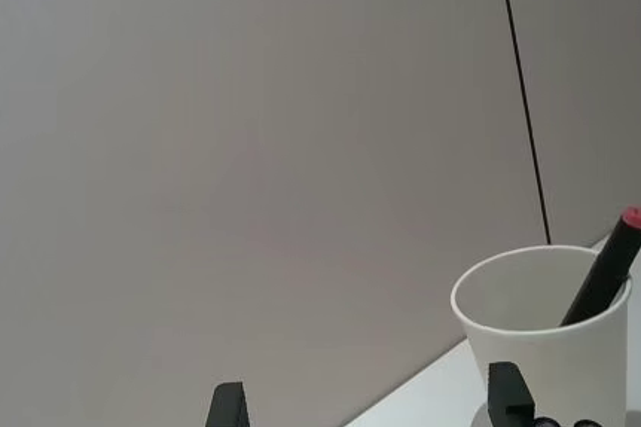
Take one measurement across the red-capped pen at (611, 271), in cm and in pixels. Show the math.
Physical size ≈ 1.7 cm
Opposite edges: (593, 262), (627, 280)
Size in the image = √((627 - 593)² + (280 - 262)²) = 38 px
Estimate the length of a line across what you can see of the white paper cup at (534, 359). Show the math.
Physical size ≈ 7.5 cm
Opposite edges: (473, 357), (628, 364)
Size in the image = √((628 - 473)² + (364 - 357)²) = 155 px
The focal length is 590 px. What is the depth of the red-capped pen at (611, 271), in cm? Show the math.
Depth = focal length × physical size / size in the image = 590 × 1.7 / 38 = 26.4 cm
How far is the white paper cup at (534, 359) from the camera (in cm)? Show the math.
Depth = focal length × physical size / size in the image = 590 × 7.5 / 155 = 28.5 cm
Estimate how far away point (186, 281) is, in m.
0.332
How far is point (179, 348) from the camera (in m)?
0.334
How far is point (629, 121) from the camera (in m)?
0.555
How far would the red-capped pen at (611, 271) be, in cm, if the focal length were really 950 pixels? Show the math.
Depth = focal length × physical size / size in the image = 950 × 1.7 / 38 = 42.5 cm
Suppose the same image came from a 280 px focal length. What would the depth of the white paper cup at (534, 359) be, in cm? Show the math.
Depth = focal length × physical size / size in the image = 280 × 7.5 / 155 = 13.5 cm
